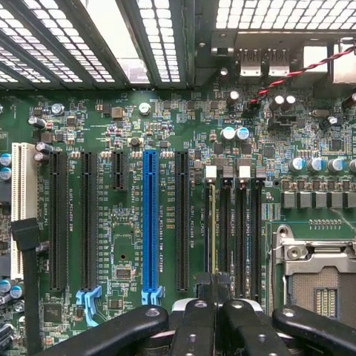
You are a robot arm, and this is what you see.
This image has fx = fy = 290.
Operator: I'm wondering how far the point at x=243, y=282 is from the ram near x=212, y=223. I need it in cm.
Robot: about 4.5 centimetres
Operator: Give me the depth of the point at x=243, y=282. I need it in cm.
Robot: about 19.0 centimetres
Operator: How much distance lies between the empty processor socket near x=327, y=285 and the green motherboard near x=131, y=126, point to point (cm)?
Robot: about 16.9 centimetres
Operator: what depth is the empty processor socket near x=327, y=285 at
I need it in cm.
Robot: about 18.6 centimetres
